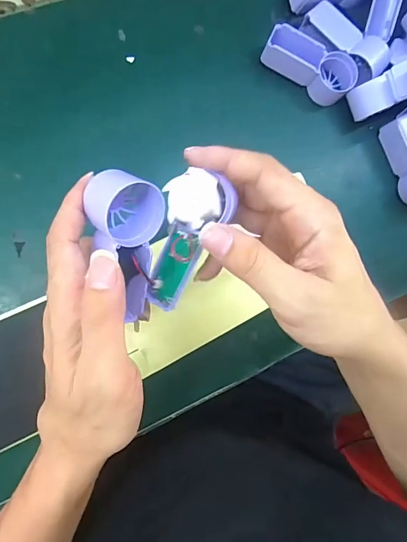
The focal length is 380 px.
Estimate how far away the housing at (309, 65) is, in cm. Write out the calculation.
Opposite edges: (265, 45), (353, 88)
True size ≈ 9.6 cm
Size in pixels = √((353 − 265)² + (88 − 45)²) = 98 px
Distance = focal length × true size ÷ size in pixels = 380 × 9.6 ÷ 98 = 37.2 cm
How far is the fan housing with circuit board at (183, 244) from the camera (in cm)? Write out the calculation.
Opposite edges: (225, 177), (148, 297)
True size ≈ 8.7 cm
Size in pixels = √((225 − 148)² + (297 − 177)²) = 143 px
Distance = focal length × true size ÷ size in pixels = 380 × 8.7 ÷ 143 = 23.1 cm
